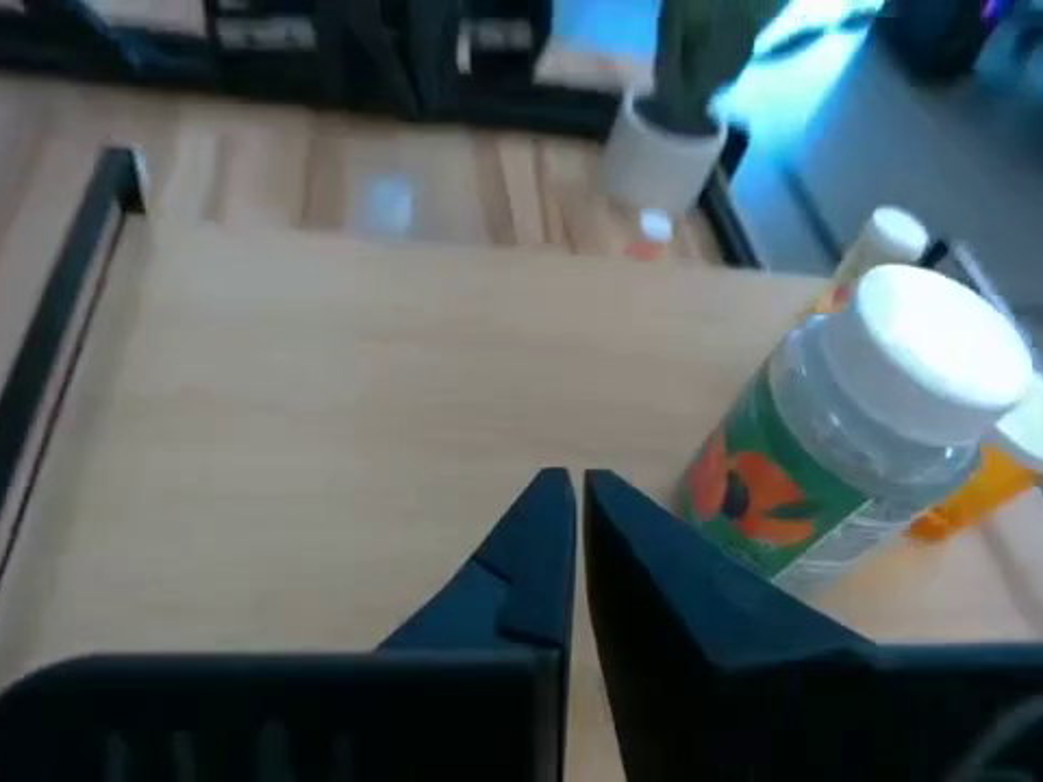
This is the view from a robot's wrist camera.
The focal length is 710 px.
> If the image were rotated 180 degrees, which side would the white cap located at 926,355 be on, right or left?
Left
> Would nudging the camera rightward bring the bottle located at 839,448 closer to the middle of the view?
Yes
